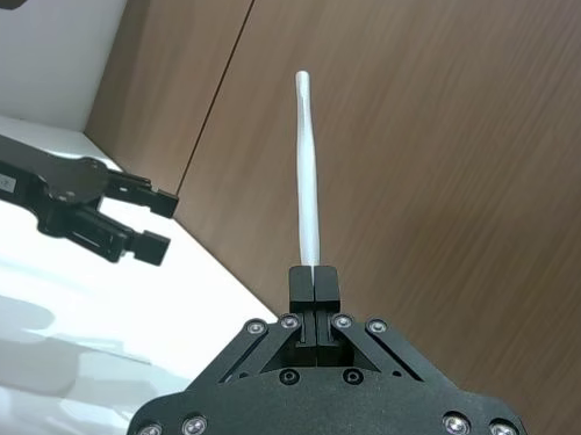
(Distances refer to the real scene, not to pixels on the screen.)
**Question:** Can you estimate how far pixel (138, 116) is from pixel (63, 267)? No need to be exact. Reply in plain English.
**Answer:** A string stretched from pixel (63, 267) to pixel (138, 116) would measure 69 centimetres.

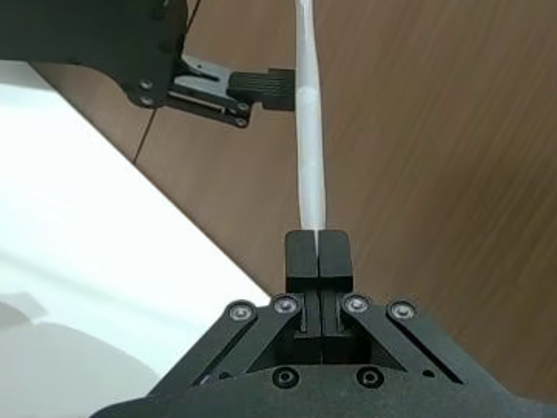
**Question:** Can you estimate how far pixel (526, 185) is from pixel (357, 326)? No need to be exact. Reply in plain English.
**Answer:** A string stretched from pixel (357, 326) to pixel (526, 185) would measure 43 centimetres.

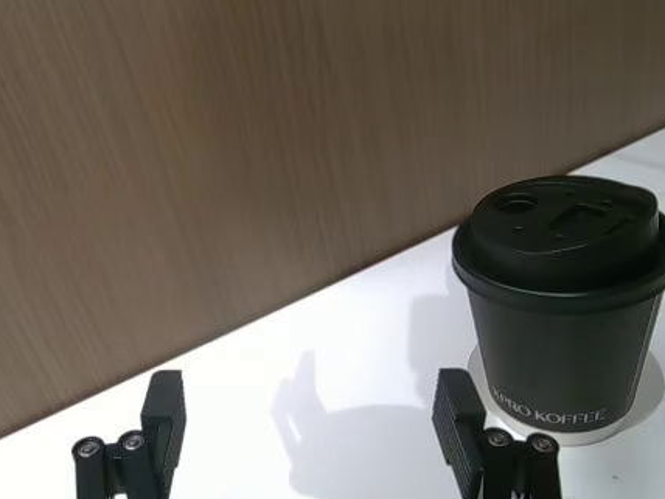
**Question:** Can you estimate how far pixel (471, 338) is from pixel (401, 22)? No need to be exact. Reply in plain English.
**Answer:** A string stretched from pixel (401, 22) to pixel (471, 338) would measure 20 centimetres.

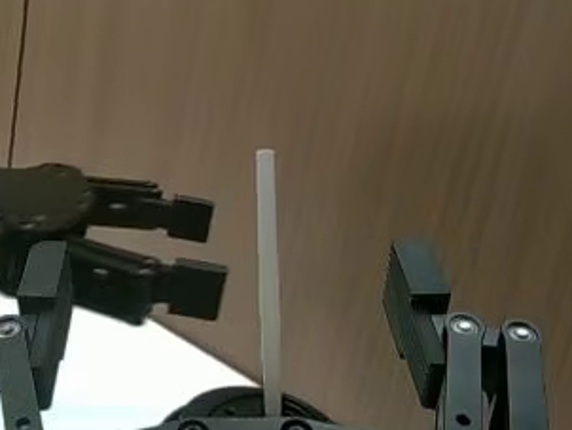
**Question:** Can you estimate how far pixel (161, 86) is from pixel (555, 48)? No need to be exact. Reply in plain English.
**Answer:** A string stretched from pixel (555, 48) to pixel (161, 86) would measure 38 centimetres.

